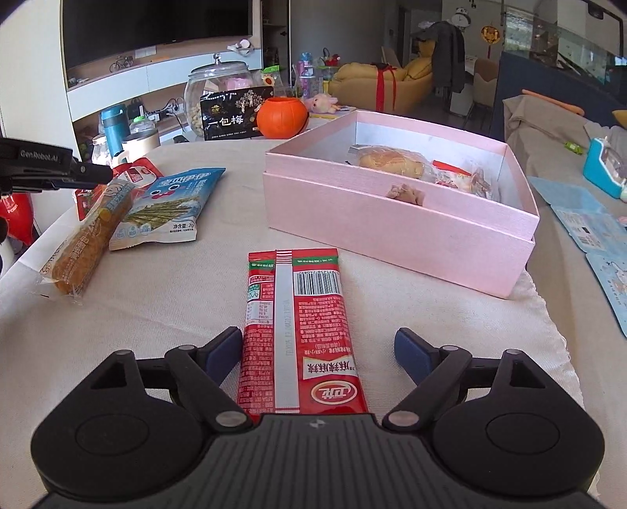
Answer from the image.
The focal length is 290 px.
* **camera range to the spot at pixel <484, 188> (m):** 0.269
* **point-to-point distance the spot at pixel <476, 371>–the spot at pixel <503, 148> (m):** 0.309
* **3D distance between the spot at pixel <484, 188> and the spot at pixel <376, 84> (m):** 1.752
* **real distance the spot at pixel <141, 47> to the spot at pixel <269, 50> (m):** 1.341
* **the spot at pixel <269, 50> vs the spot at pixel <476, 371> depth delta (m):** 2.173
